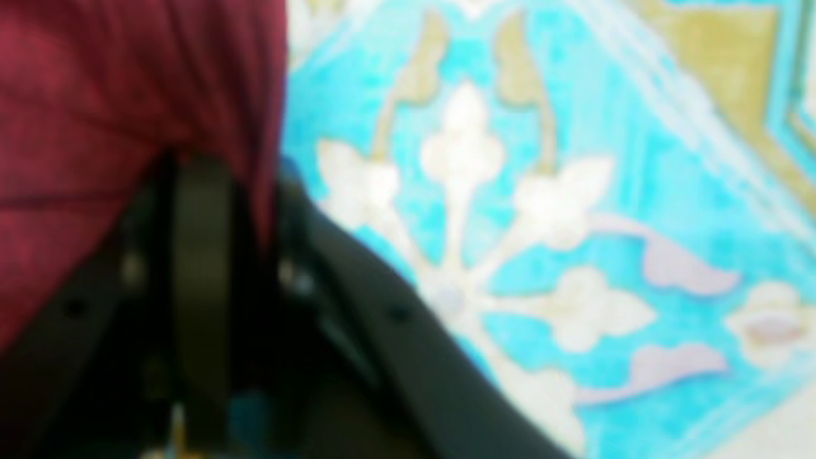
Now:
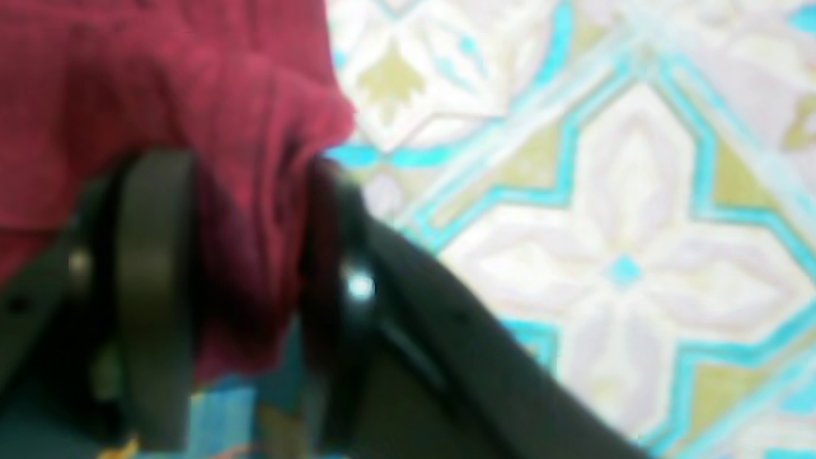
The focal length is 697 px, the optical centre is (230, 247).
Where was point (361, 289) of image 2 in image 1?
on the gripper
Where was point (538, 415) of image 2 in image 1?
on the gripper
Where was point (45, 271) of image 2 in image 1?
on the gripper
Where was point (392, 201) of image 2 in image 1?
out of view
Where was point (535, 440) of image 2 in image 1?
on the gripper
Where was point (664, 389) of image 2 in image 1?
out of view
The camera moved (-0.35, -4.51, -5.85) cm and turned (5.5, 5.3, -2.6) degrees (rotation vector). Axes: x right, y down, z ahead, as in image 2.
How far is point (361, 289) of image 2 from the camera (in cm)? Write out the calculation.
Match in image 1: it moves with the camera, so can't triangulate
Estimated depth ≈ 8.6 cm
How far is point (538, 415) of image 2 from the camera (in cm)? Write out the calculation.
Match in image 1: it moves with the camera, so can't triangulate
Estimated depth ≈ 6.6 cm
